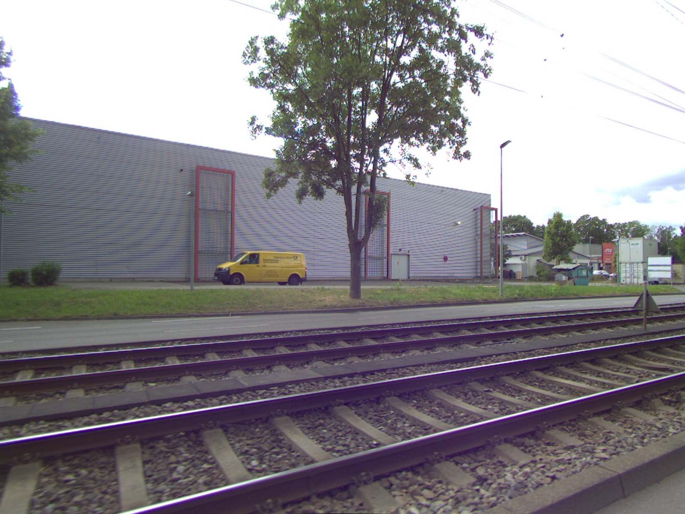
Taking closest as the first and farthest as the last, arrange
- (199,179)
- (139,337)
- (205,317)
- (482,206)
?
(139,337), (205,317), (199,179), (482,206)

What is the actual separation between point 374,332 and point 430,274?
3265 cm

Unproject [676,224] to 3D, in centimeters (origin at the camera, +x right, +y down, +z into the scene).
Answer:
(4262, -400, 5337)

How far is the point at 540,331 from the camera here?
31.2 feet

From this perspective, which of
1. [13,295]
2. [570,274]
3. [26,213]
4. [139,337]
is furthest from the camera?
[570,274]

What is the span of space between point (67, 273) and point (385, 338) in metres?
23.6

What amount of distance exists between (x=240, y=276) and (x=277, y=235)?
987cm

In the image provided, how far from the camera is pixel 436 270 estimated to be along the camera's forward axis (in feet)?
138

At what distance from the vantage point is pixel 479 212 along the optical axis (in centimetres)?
4515

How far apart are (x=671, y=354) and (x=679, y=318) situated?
5134 millimetres

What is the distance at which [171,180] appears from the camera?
28.4 meters

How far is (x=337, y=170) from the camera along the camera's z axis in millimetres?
18394

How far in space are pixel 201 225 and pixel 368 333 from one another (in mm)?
23107

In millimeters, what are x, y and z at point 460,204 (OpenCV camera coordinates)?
(12441, -5247, 44268)

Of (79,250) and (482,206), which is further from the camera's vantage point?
(482,206)

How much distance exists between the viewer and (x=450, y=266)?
4316cm

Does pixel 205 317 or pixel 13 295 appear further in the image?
pixel 13 295

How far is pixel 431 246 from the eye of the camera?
1648 inches

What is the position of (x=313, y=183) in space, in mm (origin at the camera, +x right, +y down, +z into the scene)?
(-1395, -3362, 20058)

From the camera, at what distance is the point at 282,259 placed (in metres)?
24.3

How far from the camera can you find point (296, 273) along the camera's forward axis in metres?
24.7

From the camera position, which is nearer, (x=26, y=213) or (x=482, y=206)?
(x=26, y=213)

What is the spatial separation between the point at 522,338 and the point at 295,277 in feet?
58.6
